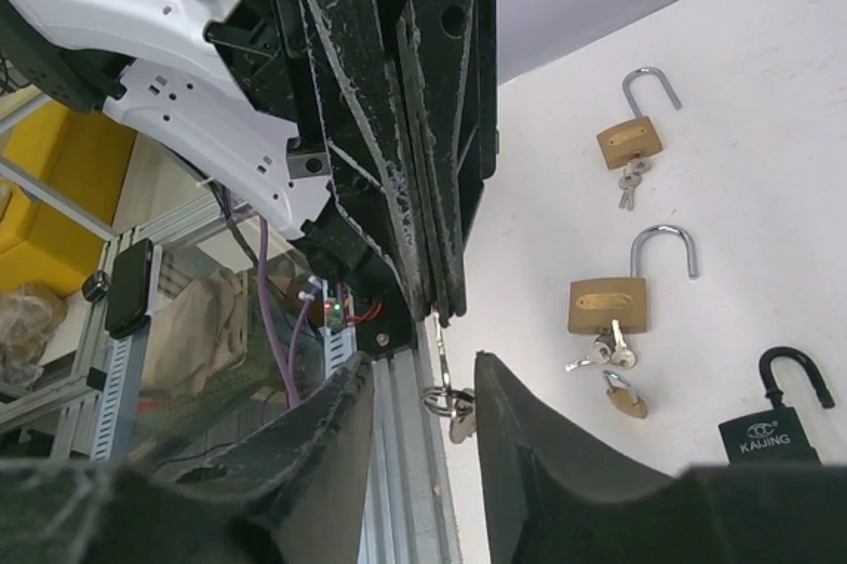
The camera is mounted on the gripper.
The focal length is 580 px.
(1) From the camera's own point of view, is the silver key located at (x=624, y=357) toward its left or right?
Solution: right
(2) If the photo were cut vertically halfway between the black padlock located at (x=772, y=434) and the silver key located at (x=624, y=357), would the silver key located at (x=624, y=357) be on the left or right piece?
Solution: left
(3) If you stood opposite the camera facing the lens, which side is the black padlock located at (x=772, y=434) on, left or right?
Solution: left
